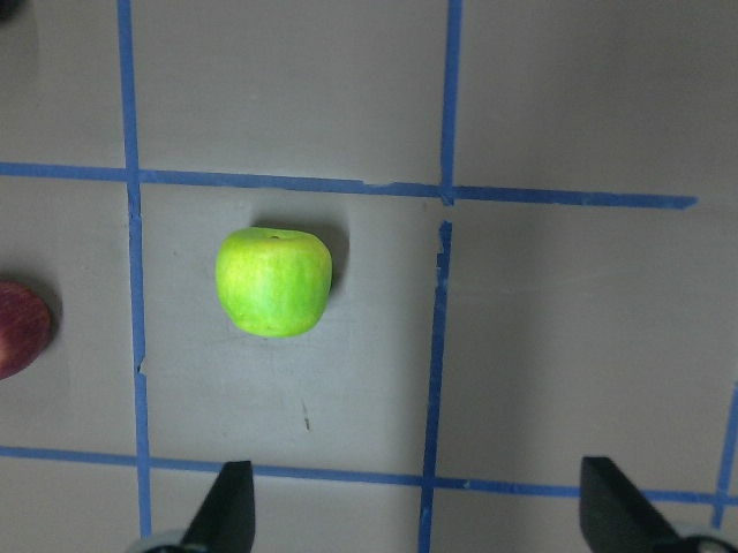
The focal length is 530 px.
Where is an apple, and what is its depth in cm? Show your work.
Pixel: (272, 271)
Edge pixels: (215, 277), (329, 287)
Apparent size = sqrt((329 - 215)**2 + (287 - 277)**2) = 114 px
True size ~ 7.6 cm
Distance from the camera = focal length * true size / apparent size = 530 * 7.6 / 114 = 35.3 cm
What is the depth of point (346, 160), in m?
0.401
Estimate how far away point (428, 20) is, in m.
0.380
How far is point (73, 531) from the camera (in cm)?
47.2
